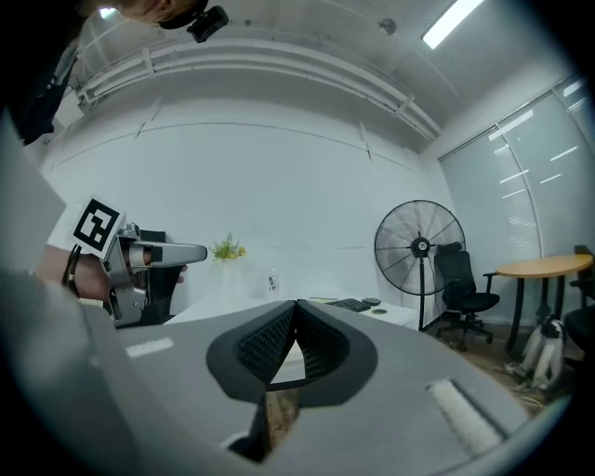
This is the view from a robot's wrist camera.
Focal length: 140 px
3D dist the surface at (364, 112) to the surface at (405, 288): 237.0 cm
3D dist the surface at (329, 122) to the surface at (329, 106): 37.7 cm
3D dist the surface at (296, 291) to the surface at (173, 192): 110.8 cm
